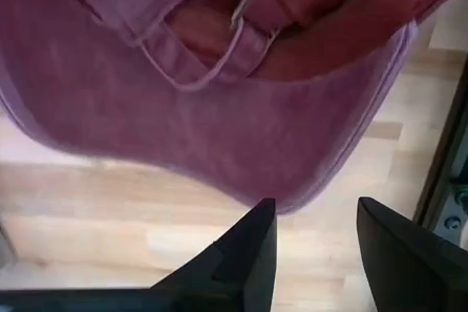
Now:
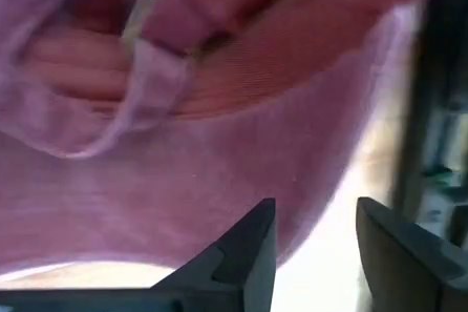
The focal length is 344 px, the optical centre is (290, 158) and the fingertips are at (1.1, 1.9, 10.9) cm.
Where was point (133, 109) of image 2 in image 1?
[224, 64]
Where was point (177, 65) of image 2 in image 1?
[263, 43]
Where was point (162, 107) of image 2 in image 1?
[245, 70]
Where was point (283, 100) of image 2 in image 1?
[326, 80]
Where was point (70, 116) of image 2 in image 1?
[187, 61]
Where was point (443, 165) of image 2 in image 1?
out of view
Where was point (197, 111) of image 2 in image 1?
[267, 77]
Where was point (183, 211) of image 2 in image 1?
[241, 149]
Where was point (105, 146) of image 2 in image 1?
[201, 86]
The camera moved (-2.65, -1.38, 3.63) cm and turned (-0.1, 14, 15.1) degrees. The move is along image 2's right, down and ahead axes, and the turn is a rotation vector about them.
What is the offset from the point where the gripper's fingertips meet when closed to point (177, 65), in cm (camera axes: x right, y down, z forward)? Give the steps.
In image 1: (263, 43)
Lens distortion: small
Without the rotation = (263, 43) rotated by (0.1, -14, -15.1) degrees = (144, 58)
Parallax in x = 144 - 177 = -33 px
Pixels from centre = 144 - 290 = -146 px
Depth = (focal length * move right - pixels from centre * move ahead) / parallax = (344 * (-2.65) - (-146) * 3.63) / (-33) = (-911.6 - (-529.98)) / (-33) = -381.62 / (-33) = 11.6 cm
Right of the camera = (x - centre x) * depth / focal length = (177 - 290) * 11.6 / 344 = -3.8 cm
Down from the camera = (y - centre y) * depth / focal length = (65 - 158) * 11.6 / 344 = -3.1 cm
From the fingertips = (right, down, depth) - fingertips = (-3.8, -3.1, 11.6) - (1.1, 1.9, 10.9) = (-4.9, -5.0, 0.7) cm
Between the fingers? no
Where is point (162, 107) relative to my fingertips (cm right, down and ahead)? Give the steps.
In image 1: (245, 70)
Lens distortion: small
Without the rotation = (245, 70) rotated by (0.1, -14, -15.1) degrees = (132, 90)
Parallax in x = 132 - 162 = -30 px
Pixels from centre = 132 - 290 = -158 px
Depth = (focal length * move right - pixels from centre * move ahead) / parallax = (344 * (-2.65) - (-158) * 3.63) / (-30) = (-911.6 - (-573.54)) / (-30) = -338.06 / (-30) = 11.3 cm
Right of the camera = (x - centre x) * depth / focal length = (162 - 290) * 11.3 / 344 = -4.2 cm
Down from the camera = (y - centre y) * depth / focal length = (107 - 158) * 11.3 / 344 = -1.7 cm
From the fingertips = (right, down, depth) - fingertips = (-4.2, -1.7, 11.3) - (1.1, 1.9, 10.9) = (-5.3, -3.6, 0.4) cm
Between the fingers? no
